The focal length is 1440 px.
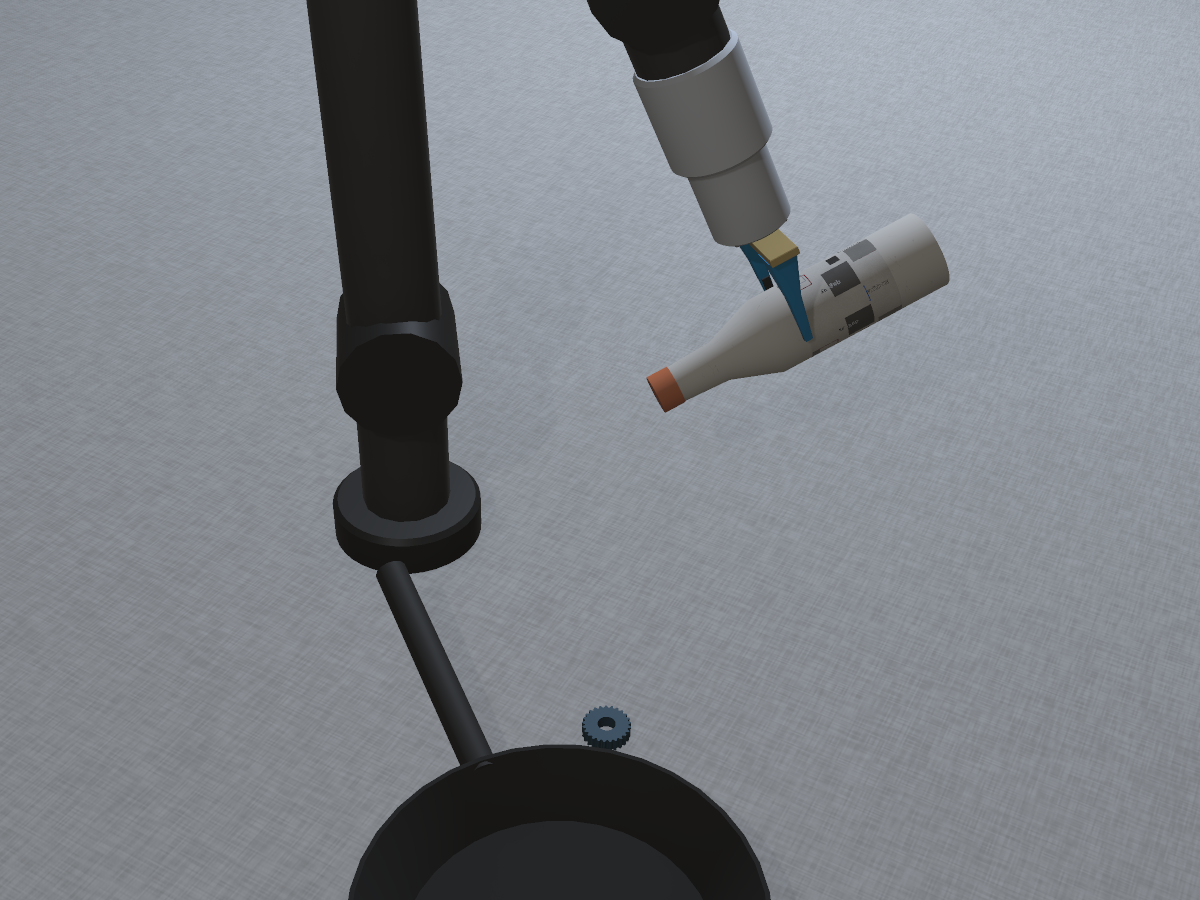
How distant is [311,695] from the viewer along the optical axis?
0.994 meters

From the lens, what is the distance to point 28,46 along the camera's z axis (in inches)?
75.29

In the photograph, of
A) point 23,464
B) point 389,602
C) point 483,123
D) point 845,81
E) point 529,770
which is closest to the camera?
point 529,770

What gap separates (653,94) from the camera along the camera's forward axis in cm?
94.1

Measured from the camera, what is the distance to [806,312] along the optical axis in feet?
3.424

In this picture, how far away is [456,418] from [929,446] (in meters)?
0.413

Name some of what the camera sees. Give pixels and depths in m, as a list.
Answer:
- bottle (829, 307): 1.044 m

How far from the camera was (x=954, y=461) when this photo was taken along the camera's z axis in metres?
1.234

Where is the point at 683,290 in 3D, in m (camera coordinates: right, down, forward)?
(0.084, -0.161, 1.452)

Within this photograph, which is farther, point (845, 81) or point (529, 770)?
point (845, 81)

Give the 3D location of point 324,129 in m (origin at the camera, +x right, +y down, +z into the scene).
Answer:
(-0.177, -0.206, 0.923)

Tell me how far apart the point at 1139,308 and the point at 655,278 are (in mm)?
489

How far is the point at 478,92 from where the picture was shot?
183.6cm

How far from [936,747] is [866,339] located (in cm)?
51.7

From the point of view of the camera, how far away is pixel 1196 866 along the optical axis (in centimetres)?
90.1

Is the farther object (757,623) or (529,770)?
(757,623)

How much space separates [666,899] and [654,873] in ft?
0.065

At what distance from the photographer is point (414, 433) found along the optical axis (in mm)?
1027
